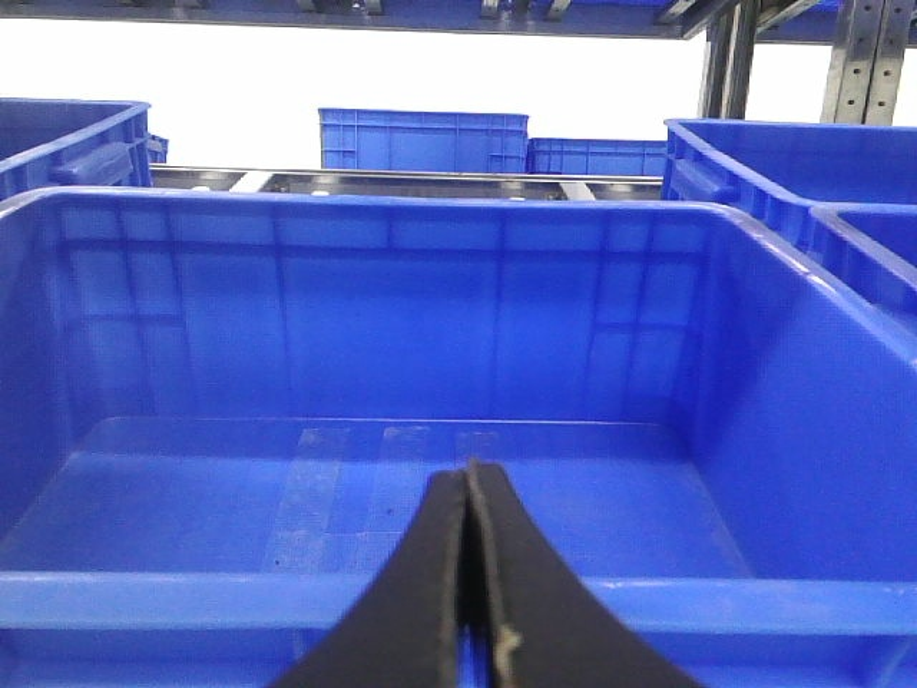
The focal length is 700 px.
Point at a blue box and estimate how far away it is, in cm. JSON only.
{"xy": [361, 139], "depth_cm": 113.1}
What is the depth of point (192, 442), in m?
0.445
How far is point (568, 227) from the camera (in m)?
0.411
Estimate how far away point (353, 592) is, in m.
0.152
